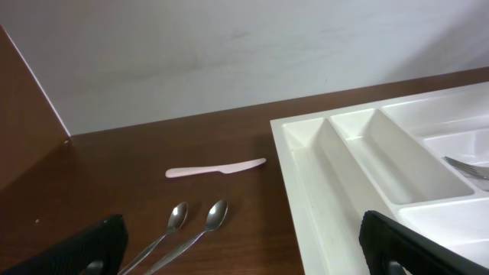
Left/right offset of the metal fork with respect to the end effector? Use a full sentence.
Compared with the fingertips, the metal fork sits off to the side by 291 mm to the right.
How far forward must the end effector still travel before its fingertips come level with the spoon at <179, 213>? Use a full sentence.
The remaining forward travel before the fingers are even with the spoon at <179, 213> is 184 mm.
How far ahead along the tool axis is the pale plastic knife from the TCP? Use a full sentence.
Depth-wise, along the approach, the pale plastic knife lies in front of the fingers by 276 mm.
Is the spoon at <179, 213> to the gripper's left or to its right? Tell me briefly.
Measured against the claw, the spoon at <179, 213> lies left.
what's the side-to-side gap from the fingers to the pale plastic knife
Use a full sentence.
The lateral move that lines the hand up with the pale plastic knife is 22 mm to the left.
How far away along the pointing direction is the metal fork from the gripper fingertips? Use a full sentence.
Only counting the approach direction, the metal fork is forward of the fingertip plane by 192 mm.
